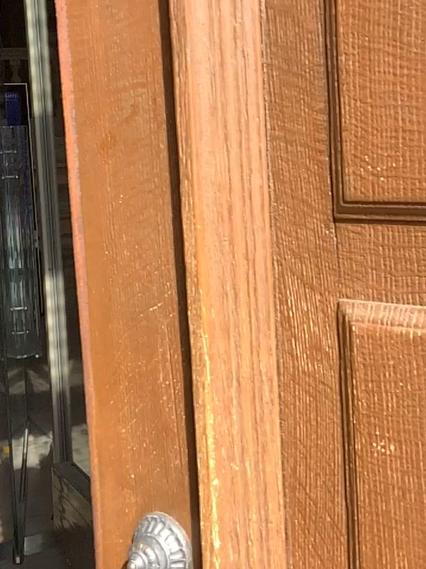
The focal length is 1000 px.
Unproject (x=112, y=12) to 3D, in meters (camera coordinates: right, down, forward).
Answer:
(-0.08, -0.22, 0.78)

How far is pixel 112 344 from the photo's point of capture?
33.3 inches

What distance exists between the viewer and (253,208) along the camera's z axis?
741 mm

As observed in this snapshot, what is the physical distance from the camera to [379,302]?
69cm

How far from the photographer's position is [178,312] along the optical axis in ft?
2.55

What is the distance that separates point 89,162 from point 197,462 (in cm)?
26

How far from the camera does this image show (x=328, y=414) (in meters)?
0.76

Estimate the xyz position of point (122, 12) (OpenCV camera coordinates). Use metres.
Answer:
(-0.07, -0.21, 0.77)

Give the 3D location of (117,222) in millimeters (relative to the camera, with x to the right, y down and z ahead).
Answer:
(-78, -51, 821)

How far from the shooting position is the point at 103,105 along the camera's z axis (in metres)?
0.80

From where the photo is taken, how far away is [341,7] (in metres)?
0.67

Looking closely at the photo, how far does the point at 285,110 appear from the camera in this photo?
71cm

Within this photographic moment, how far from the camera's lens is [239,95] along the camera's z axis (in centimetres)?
73
